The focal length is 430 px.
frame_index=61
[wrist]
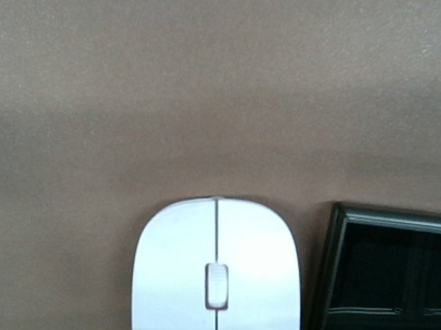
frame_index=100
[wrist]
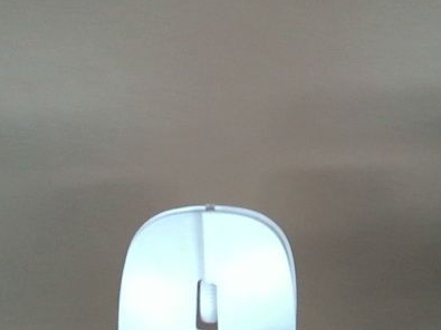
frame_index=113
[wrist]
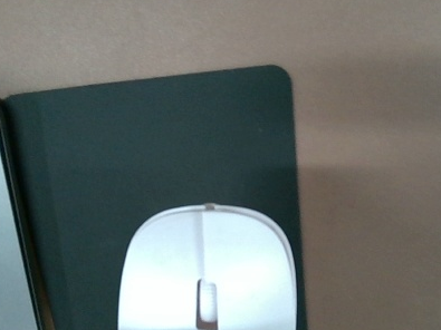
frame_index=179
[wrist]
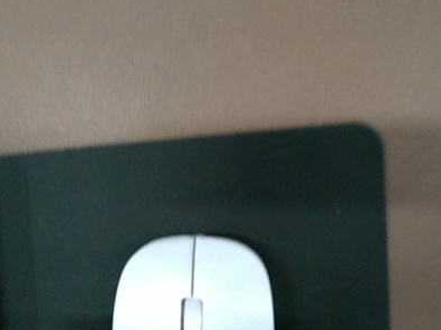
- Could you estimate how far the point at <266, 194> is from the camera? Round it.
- The z-distance from the camera to the point at <266, 194> is 16 centimetres.
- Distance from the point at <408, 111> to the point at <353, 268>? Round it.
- The straight-line distance between the point at <353, 268> and the point at <408, 111> is 6 centimetres.
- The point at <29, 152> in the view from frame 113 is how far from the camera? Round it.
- The scene depth at the point at <29, 152> in the view from frame 113 is 25 centimetres.
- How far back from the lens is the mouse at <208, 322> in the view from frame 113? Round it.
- The mouse at <208, 322> in the view from frame 113 lies at roughly 14 centimetres from the camera.
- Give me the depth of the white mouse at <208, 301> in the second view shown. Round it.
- The image puts the white mouse at <208, 301> in the second view shown at a depth of 14 centimetres.
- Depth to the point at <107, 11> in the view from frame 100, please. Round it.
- The distance between the lens and the point at <107, 11> in the view from frame 100 is 27 centimetres.
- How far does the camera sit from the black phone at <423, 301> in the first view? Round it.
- Looking through the camera, the black phone at <423, 301> in the first view is about 15 centimetres away.
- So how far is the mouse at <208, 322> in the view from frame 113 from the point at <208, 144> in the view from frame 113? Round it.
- Between the mouse at <208, 322> in the view from frame 113 and the point at <208, 144> in the view from frame 113, the distance is 12 centimetres.
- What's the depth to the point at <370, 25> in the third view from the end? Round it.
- The depth of the point at <370, 25> in the third view from the end is 26 centimetres.
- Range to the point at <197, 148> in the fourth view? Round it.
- In camera coordinates, the point at <197, 148> in the fourth view has a depth of 16 centimetres.
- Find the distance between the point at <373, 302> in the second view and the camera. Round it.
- The point at <373, 302> in the second view has a depth from the camera of 28 centimetres.
